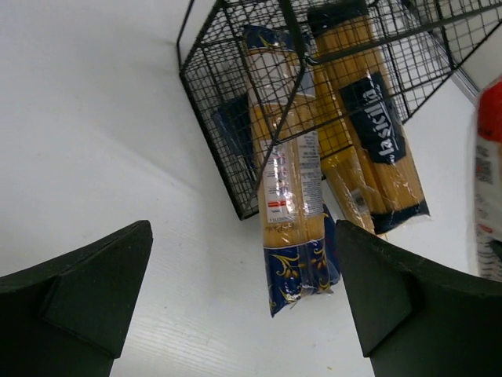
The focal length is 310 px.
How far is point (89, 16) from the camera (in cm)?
32.9
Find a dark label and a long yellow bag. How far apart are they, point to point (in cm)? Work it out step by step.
Dark label: pixel (377, 125), depth ~ 33.7 cm
Long yellow bag: pixel (290, 194), depth ~ 29.9 cm
Difference in the image plane ~ 12.6 cm
Depth difference = 33.7 - 29.9 = 3.8 cm
Total distance = sqrt(difference in the image plane**2 + depth difference**2) = sqrt(12.6**2 + 3.8**2) = 13.2 cm
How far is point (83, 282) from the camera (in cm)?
9.2
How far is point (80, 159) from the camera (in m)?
0.327
